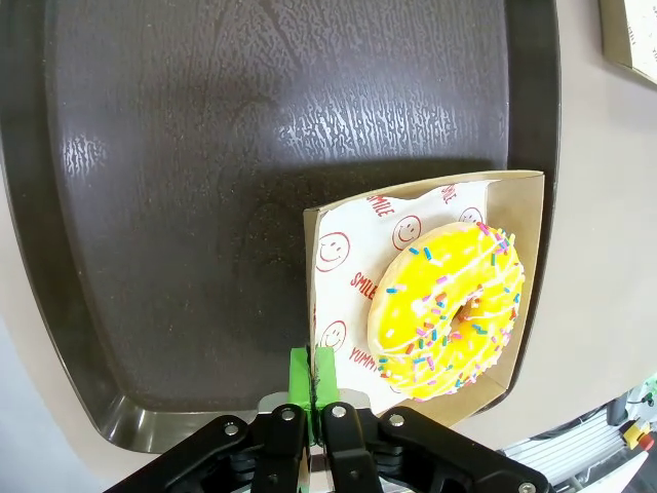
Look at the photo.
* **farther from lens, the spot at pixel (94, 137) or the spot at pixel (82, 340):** spot at pixel (82, 340)
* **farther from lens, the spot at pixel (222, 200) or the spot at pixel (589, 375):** spot at pixel (589, 375)
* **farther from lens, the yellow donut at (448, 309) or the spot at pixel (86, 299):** spot at pixel (86, 299)
